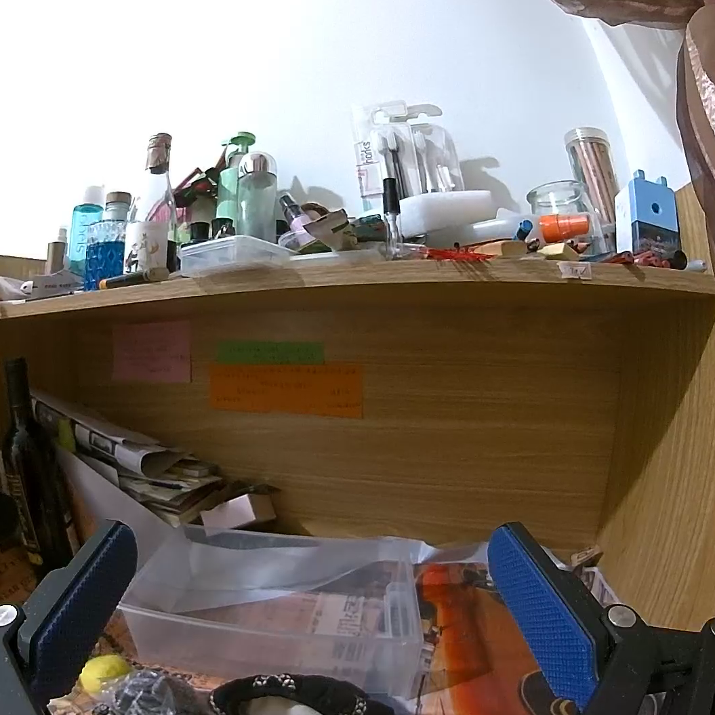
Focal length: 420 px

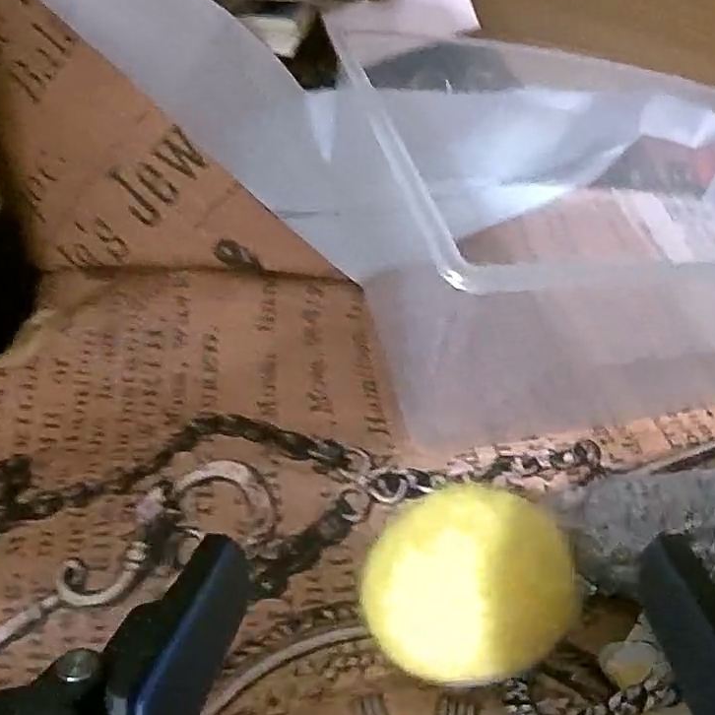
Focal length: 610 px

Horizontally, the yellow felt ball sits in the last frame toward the right.
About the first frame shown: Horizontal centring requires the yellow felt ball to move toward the right.
